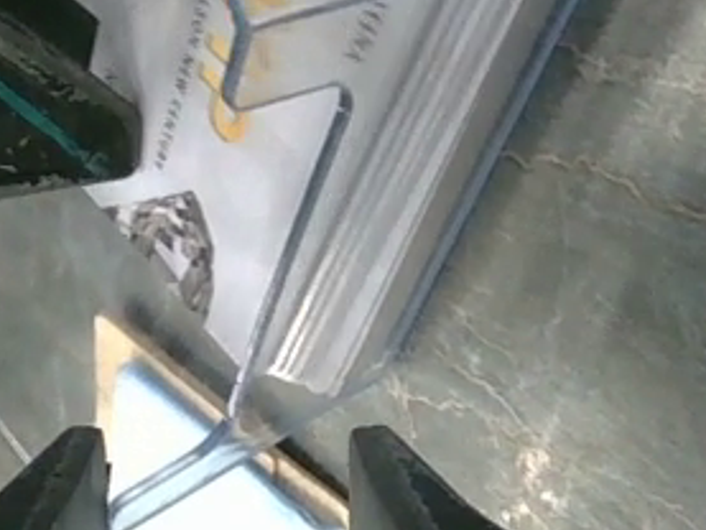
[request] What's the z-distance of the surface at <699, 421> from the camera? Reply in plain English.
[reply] The distance from the camera to the surface at <699, 421> is 153 millimeters.
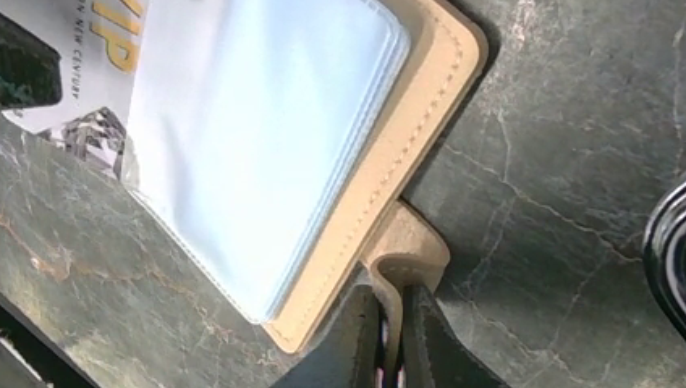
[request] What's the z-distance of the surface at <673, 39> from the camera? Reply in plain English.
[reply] The distance from the camera to the surface at <673, 39> is 100 millimeters.
